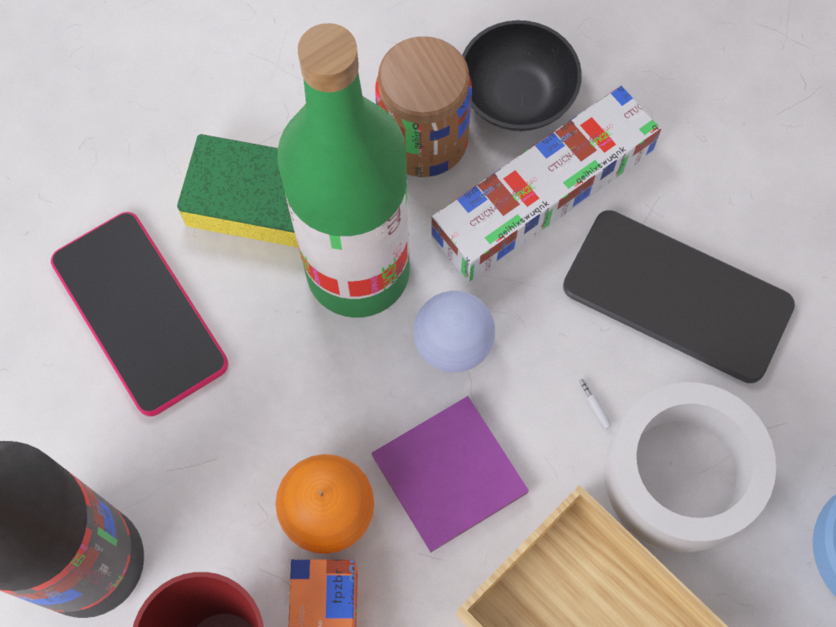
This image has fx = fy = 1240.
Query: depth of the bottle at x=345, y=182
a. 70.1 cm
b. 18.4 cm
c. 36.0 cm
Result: a
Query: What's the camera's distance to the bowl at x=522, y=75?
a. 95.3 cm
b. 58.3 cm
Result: a
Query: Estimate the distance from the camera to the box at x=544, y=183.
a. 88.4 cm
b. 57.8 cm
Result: a
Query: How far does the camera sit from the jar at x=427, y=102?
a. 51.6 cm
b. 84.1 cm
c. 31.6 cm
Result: b
